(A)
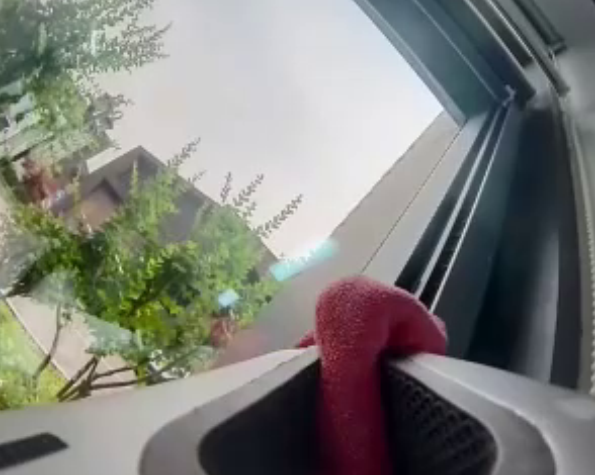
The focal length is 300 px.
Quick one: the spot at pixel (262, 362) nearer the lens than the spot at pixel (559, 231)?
Yep.
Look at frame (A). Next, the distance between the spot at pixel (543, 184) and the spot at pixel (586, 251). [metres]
0.074 m.
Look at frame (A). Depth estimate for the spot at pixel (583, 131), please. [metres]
0.248 m.
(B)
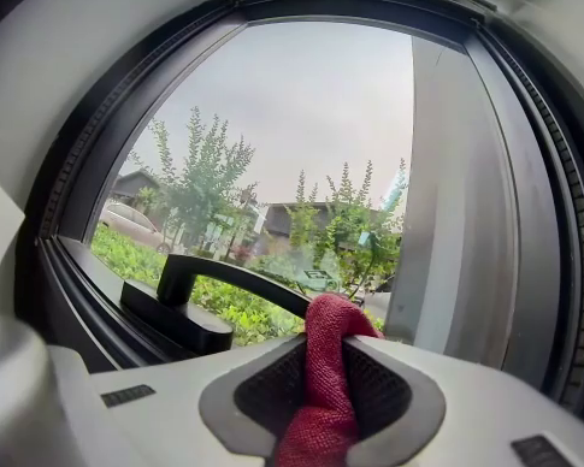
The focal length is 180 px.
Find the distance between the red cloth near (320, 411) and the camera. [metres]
0.069 m.
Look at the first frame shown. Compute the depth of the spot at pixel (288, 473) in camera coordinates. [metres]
0.086 m.
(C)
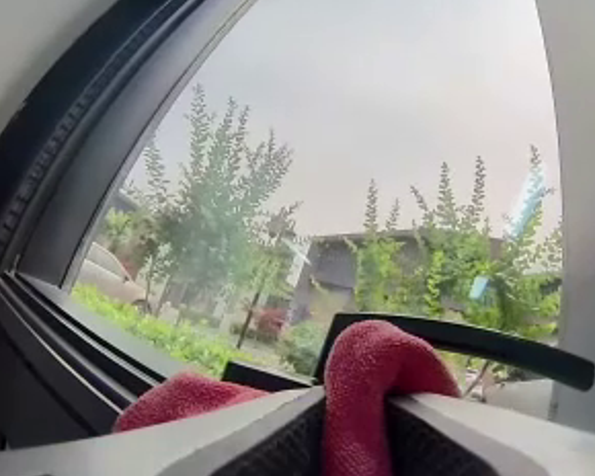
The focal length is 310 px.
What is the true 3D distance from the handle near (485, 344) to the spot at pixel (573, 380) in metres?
0.044 m.
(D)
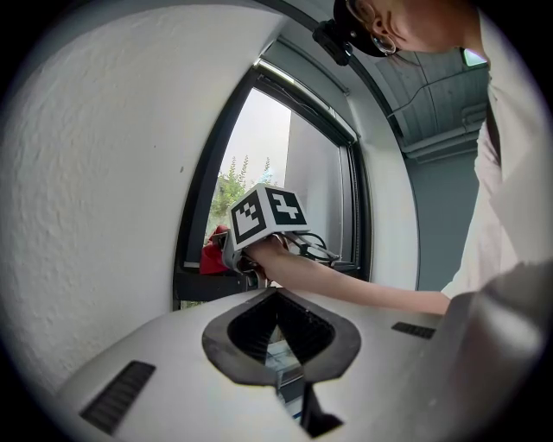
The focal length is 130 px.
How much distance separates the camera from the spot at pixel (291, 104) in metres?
0.514 m.
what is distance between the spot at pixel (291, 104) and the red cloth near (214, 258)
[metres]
0.744 m.
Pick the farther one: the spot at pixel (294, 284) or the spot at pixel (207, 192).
The spot at pixel (207, 192).
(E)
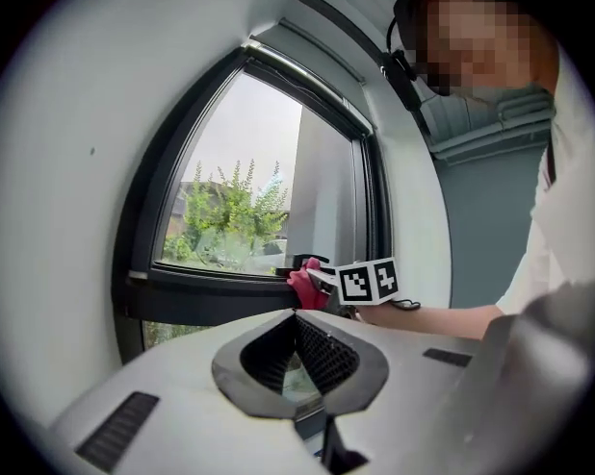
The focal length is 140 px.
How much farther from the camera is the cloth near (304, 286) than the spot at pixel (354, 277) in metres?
0.113 m.
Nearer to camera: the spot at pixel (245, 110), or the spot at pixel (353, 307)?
The spot at pixel (353, 307).
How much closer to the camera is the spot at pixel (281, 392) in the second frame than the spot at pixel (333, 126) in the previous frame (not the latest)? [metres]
0.538 m.
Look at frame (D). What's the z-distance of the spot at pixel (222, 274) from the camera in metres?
0.258 m.
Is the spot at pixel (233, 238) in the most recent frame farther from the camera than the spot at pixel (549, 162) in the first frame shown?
Yep.
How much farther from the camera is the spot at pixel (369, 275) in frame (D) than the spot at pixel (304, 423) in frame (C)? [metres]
0.450 m.
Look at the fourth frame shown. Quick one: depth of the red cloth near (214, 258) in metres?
0.236 m.
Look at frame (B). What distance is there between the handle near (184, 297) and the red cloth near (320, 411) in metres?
0.124 m.
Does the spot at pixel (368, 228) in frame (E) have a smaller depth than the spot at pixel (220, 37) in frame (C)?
Nope.
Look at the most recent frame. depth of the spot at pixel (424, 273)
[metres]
0.417 m.
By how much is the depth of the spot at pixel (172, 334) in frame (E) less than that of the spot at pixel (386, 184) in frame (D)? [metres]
0.302 m.
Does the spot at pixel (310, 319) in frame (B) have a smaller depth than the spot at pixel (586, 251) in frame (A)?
Yep.
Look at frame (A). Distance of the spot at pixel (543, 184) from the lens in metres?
0.194 m.
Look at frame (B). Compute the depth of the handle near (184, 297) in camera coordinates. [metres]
0.133 m.
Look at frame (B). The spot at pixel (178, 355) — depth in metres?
0.117 m.
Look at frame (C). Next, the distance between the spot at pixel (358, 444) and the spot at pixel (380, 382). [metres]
0.021 m.
